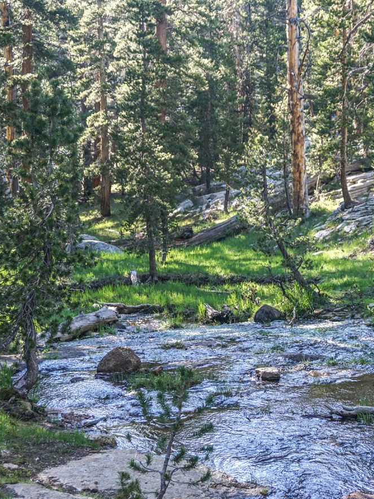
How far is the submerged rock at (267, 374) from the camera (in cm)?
746.5
